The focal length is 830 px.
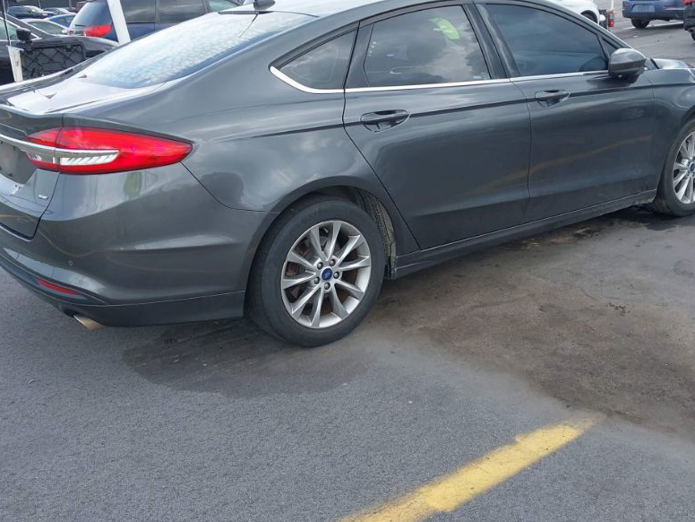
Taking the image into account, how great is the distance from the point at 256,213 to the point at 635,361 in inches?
74.8

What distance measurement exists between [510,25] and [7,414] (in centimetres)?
337

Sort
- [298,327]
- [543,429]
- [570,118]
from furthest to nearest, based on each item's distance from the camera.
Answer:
[570,118] → [298,327] → [543,429]

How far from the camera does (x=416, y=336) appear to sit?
430 cm

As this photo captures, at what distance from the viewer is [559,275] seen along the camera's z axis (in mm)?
5041

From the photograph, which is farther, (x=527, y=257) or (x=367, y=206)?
(x=527, y=257)

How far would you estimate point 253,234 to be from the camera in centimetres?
376

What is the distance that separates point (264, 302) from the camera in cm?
391

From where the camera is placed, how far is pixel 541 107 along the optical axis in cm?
479

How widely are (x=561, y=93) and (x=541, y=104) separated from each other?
18cm

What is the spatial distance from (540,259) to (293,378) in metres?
2.14

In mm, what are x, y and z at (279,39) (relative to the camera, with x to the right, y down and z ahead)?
(-330, -1076, 4026)

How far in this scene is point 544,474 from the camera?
3.11 m

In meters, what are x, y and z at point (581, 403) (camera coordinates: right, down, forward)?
(1.01, 0.61, 3.60)

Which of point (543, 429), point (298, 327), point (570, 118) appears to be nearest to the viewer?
point (543, 429)

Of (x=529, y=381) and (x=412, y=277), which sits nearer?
(x=529, y=381)

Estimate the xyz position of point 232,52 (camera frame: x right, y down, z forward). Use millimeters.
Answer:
(-557, -1007, 3998)

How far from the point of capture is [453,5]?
15.1 feet

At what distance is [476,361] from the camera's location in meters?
4.01

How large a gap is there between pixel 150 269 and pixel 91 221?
1.05 ft

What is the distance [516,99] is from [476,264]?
113cm

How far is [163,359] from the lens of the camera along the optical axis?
413cm

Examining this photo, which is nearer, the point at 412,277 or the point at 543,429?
the point at 543,429
